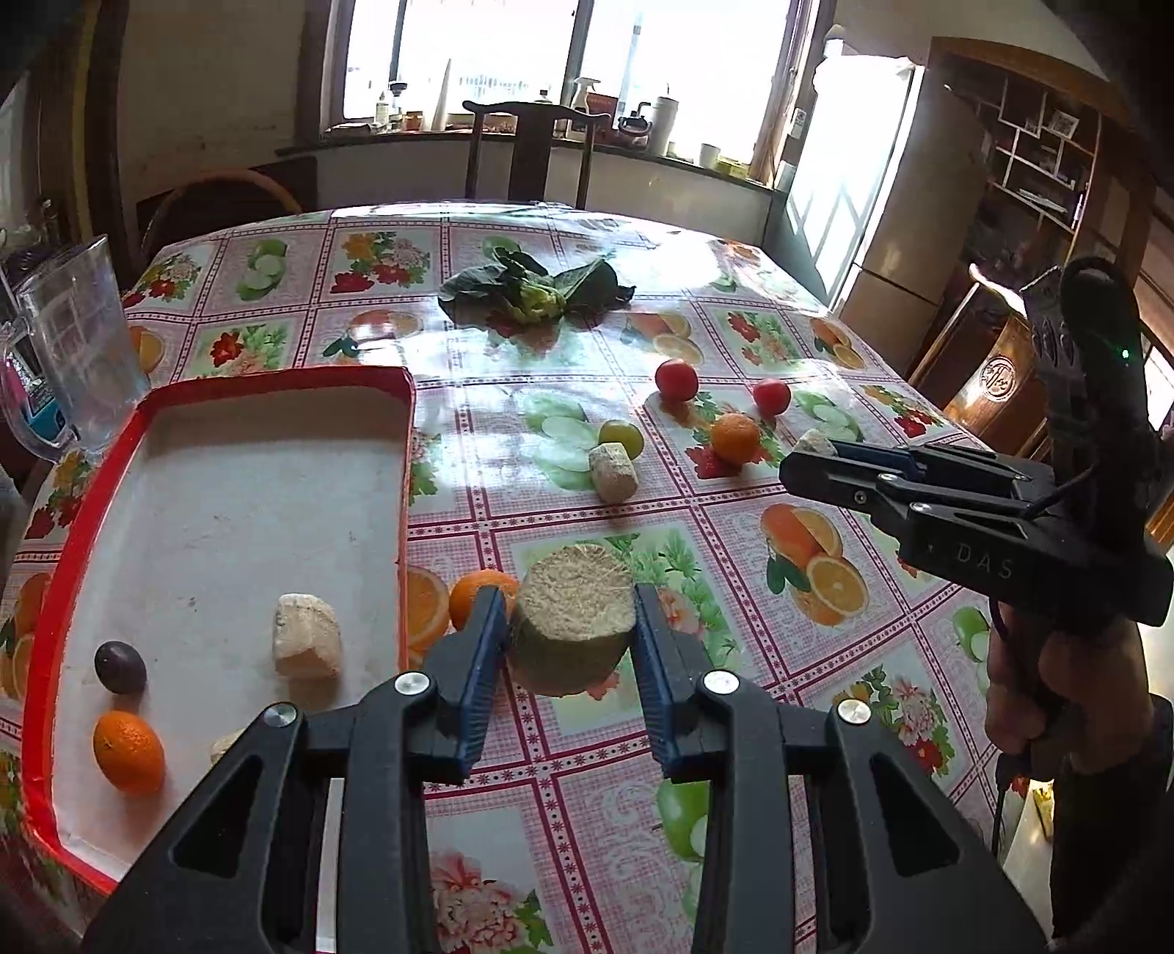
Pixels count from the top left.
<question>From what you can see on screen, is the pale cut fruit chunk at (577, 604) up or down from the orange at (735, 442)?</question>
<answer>down</answer>
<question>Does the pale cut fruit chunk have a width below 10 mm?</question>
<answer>No</answer>
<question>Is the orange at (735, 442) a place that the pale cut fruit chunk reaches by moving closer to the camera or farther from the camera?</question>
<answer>farther</answer>
